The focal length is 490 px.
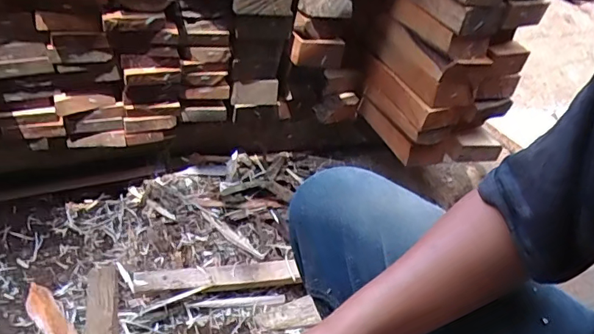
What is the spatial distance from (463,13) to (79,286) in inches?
40.21

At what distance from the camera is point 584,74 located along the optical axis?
2.189m

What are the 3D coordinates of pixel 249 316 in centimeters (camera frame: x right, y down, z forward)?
(-11.1, 35.3, 114.5)

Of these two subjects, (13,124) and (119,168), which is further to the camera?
(119,168)

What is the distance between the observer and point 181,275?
1.112m

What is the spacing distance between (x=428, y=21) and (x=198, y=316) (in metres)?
0.849

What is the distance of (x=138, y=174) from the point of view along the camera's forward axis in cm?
129.9

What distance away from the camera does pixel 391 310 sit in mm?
369

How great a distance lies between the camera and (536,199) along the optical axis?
35.0 centimetres

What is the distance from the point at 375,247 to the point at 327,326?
128 millimetres

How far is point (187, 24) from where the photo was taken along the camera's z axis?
1.068 metres

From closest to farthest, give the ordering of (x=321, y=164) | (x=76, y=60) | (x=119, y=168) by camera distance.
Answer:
1. (x=76, y=60)
2. (x=119, y=168)
3. (x=321, y=164)

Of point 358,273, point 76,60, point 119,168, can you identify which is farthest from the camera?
point 119,168

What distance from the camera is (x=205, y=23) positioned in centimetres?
107.8

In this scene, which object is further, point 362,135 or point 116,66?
point 362,135

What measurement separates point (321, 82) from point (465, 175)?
588mm

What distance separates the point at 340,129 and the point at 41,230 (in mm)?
845

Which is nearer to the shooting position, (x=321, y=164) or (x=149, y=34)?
(x=149, y=34)

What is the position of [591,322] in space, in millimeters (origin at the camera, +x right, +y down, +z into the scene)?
(274, 145, 448)

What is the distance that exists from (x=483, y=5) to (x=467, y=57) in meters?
0.121

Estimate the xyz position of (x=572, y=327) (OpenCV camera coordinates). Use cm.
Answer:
(24.7, 14.4, 43.2)

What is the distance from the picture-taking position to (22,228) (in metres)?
1.151

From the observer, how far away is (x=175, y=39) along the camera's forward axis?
1.061 meters
